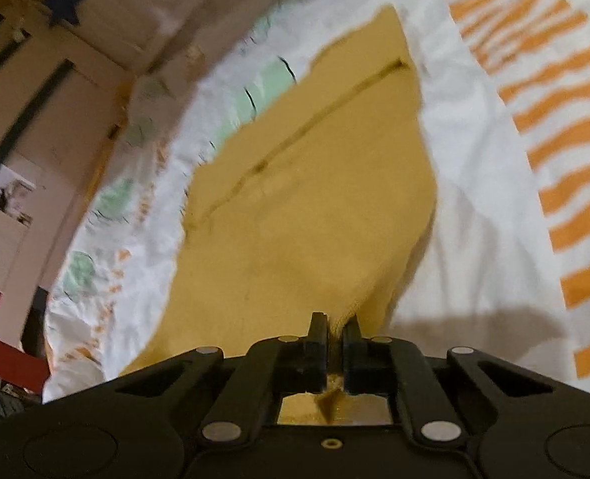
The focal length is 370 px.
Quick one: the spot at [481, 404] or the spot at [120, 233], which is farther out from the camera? The spot at [120, 233].
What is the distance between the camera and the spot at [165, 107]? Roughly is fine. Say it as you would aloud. One hundred ten centimetres.
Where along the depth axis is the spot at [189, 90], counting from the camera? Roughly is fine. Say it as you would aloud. One hundred nine centimetres.
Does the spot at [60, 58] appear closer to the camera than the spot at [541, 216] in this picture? No.
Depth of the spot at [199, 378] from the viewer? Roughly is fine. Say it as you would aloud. Eight centimetres.
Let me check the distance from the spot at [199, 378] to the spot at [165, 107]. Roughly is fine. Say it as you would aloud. One hundred nineteen centimetres.
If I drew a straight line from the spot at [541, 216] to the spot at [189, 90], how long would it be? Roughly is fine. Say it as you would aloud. One hundred fourteen centimetres.
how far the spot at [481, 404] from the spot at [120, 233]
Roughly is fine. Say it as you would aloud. Ninety-six centimetres.
